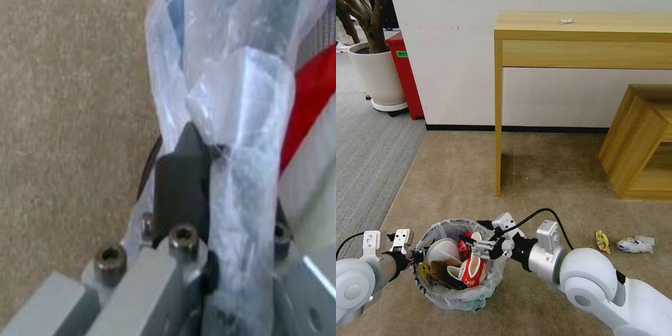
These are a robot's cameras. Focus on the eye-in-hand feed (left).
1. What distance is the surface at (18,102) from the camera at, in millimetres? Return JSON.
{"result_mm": 400}
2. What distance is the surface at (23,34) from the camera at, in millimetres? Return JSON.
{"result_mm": 411}
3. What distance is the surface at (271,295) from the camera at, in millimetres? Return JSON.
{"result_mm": 102}
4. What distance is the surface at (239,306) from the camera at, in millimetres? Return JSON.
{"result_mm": 101}
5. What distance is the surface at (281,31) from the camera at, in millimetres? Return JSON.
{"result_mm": 114}
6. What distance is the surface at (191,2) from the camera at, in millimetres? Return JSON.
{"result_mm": 156}
